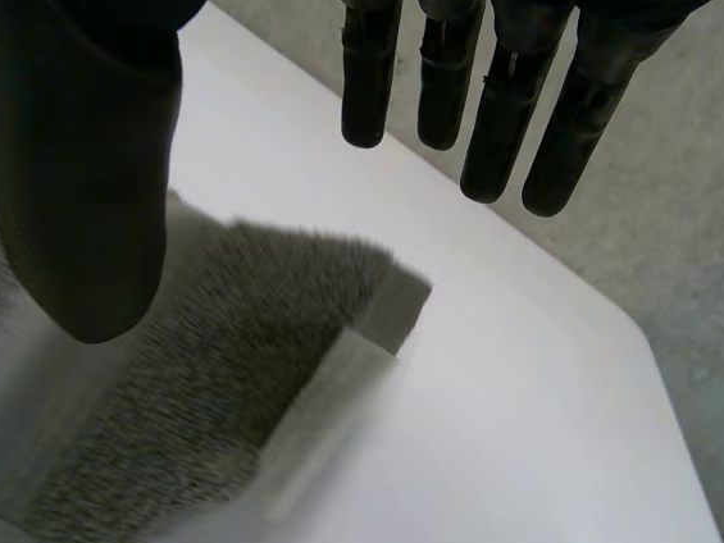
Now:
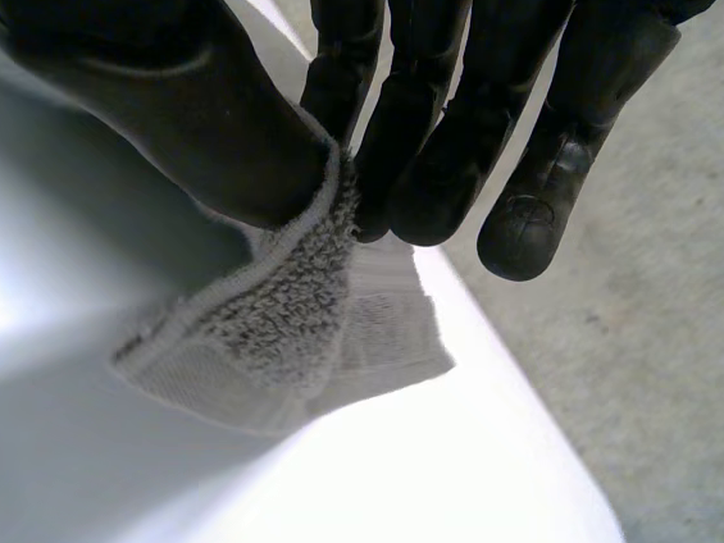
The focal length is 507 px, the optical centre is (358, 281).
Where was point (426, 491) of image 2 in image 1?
[444, 335]
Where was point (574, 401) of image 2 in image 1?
[560, 226]
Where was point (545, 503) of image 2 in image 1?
[561, 321]
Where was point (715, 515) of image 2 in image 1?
[717, 280]
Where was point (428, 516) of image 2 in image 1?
[453, 355]
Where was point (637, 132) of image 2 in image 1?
out of view
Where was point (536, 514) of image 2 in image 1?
[555, 331]
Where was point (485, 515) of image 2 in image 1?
[507, 342]
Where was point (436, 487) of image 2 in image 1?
[452, 329]
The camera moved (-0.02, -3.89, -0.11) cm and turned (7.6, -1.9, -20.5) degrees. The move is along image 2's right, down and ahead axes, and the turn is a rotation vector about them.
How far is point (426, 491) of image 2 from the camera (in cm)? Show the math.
Same point in image 1: (444, 335)
Lens distortion: small
With the camera's turn undone = (444, 335) rotated by (-7.6, 1.9, 20.5) degrees = (426, 434)
Shift in y = 434 - 491 = -57 px
Pixels from centre = 434 - 281 = 153 px
Depth = (focal length * move down - pixels from centre * move ahead) / shift = (507 * (-3.89) - 153 * (-0.11)) / (-57) = (-1972.23 - (-16.83)) / (-57) = -1955.4 / (-57) = 34.3 cm
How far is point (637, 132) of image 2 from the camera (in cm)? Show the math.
Same point in image 1: out of view, so can't triangulate
Depth by eye: about 53.3 cm
